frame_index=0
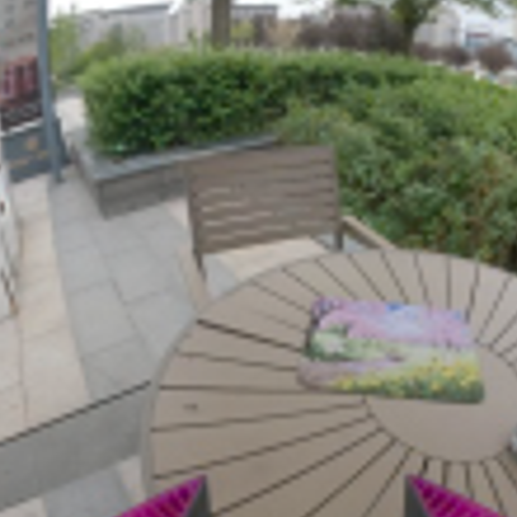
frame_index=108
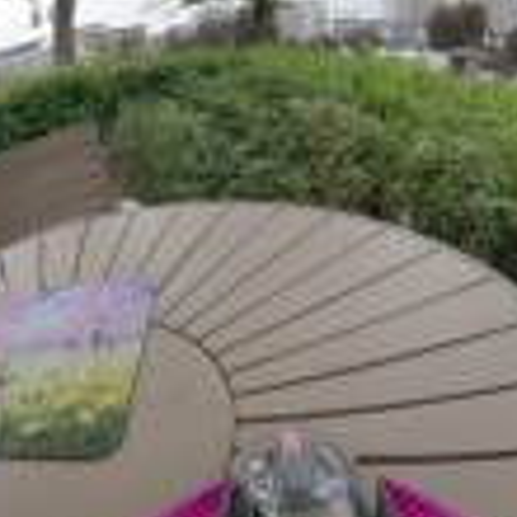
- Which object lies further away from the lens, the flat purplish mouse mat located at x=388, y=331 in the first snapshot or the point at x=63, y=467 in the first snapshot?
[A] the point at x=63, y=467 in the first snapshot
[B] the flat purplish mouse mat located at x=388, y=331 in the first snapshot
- A
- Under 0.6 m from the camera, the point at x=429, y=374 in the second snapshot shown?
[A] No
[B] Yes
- B
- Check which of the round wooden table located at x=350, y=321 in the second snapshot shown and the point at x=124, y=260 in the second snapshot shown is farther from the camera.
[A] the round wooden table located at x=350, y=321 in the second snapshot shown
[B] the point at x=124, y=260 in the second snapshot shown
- B
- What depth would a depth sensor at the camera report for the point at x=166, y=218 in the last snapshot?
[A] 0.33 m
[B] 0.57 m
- B
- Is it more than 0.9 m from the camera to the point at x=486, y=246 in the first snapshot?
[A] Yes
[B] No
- A
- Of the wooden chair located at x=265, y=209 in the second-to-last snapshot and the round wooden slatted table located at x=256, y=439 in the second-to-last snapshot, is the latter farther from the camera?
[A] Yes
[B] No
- B
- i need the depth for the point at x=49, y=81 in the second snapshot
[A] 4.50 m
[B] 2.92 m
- B
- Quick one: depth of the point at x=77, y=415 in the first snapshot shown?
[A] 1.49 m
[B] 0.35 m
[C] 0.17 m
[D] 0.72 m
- A
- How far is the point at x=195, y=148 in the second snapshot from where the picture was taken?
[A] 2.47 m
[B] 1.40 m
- A
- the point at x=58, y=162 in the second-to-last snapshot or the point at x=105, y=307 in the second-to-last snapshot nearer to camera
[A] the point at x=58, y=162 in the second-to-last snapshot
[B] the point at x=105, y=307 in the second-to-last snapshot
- B
